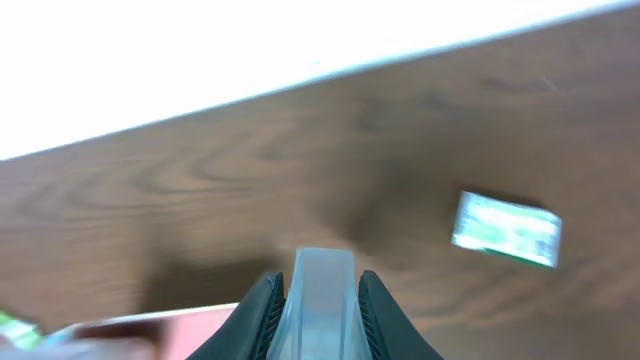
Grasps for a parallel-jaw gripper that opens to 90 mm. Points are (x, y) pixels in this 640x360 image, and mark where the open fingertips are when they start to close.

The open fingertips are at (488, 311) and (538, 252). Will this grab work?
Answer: No

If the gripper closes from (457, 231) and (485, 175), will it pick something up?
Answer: No

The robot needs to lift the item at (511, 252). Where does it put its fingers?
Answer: [[488, 266], [527, 205]]

